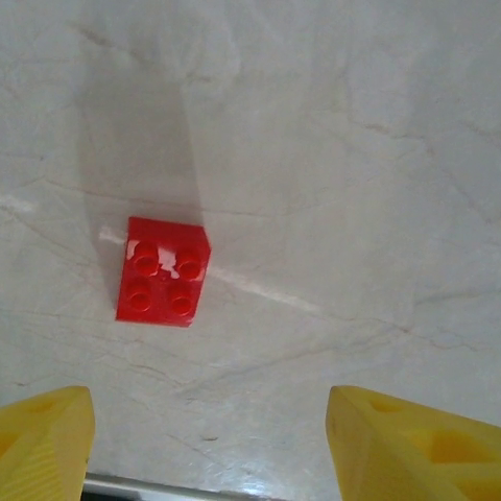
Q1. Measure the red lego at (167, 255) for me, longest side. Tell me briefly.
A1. 42 mm or so.

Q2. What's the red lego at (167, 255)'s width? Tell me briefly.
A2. Maybe 30 mm.

